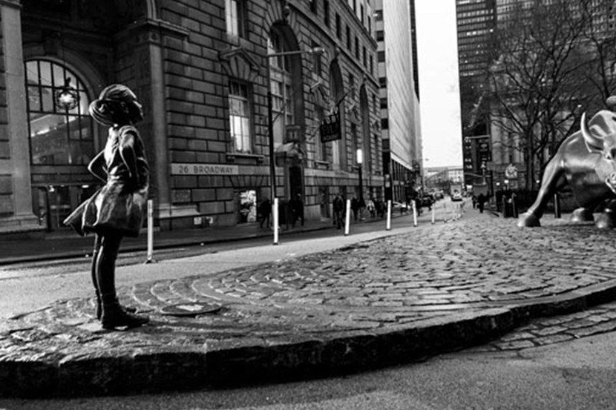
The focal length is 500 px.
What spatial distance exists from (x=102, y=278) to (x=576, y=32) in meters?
28.2

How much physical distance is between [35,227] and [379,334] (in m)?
15.9

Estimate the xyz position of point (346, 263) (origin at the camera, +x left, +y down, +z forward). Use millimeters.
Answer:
(-518, 789, 6706)

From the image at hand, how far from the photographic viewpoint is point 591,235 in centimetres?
846

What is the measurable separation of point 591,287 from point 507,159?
78764 mm

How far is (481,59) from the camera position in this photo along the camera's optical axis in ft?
98.2

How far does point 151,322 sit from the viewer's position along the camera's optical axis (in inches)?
142

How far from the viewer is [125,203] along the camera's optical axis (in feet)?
11.6

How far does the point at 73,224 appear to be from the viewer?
3.73m

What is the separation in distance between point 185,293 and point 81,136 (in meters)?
19.2

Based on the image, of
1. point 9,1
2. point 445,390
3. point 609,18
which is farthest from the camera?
point 609,18

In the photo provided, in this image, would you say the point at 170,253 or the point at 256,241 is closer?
the point at 170,253

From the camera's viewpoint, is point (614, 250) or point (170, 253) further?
point (170, 253)

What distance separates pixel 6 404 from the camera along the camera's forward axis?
2.74 m

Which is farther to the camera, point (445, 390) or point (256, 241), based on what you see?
point (256, 241)

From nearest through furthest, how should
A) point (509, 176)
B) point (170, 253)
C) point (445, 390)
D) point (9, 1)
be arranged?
point (445, 390) → point (170, 253) → point (9, 1) → point (509, 176)

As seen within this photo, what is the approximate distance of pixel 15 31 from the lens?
53.2 feet

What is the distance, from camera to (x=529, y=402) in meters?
2.43

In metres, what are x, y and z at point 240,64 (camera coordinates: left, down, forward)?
(3.34, -7.04, 24.87)

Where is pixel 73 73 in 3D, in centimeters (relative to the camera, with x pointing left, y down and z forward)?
(997, -562, 2142)

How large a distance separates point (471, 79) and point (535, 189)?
828cm

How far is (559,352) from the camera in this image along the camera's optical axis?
3102 mm

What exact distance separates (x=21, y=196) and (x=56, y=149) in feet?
17.9
